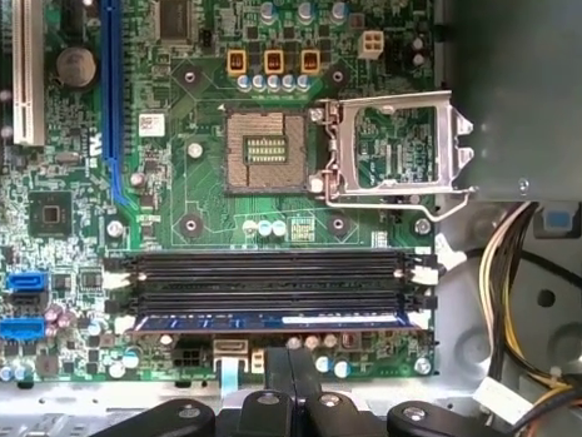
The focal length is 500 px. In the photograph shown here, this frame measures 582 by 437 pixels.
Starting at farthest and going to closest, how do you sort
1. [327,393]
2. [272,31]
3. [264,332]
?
1. [272,31]
2. [264,332]
3. [327,393]

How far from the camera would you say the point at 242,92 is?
0.247 m

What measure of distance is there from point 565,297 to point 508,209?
5.9cm

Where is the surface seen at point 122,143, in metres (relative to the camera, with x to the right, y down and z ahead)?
(-0.084, -0.037, 0.240)

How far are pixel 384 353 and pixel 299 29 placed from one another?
0.561 ft

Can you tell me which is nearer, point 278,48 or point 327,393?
point 327,393

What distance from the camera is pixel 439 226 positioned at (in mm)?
268

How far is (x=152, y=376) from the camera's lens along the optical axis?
0.250 meters

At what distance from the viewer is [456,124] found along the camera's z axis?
9.14 inches

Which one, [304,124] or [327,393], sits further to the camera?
[304,124]

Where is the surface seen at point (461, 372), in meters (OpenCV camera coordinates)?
(0.091, 0.083, 0.274)

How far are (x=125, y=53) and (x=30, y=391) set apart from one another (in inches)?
7.28

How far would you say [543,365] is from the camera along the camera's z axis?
0.279 metres

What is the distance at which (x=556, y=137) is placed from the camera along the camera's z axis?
6.79 inches

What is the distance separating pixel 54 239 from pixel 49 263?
0.041 feet

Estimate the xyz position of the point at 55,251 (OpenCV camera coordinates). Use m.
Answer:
(-0.120, 0.017, 0.243)

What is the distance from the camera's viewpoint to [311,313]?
24.6cm

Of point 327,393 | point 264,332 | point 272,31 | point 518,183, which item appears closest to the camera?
point 327,393

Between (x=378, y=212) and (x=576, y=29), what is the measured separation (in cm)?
11.9

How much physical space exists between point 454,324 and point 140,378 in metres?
0.168

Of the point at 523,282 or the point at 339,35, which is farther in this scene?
the point at 523,282

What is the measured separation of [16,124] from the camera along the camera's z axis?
22.4 centimetres

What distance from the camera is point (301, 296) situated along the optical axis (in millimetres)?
249
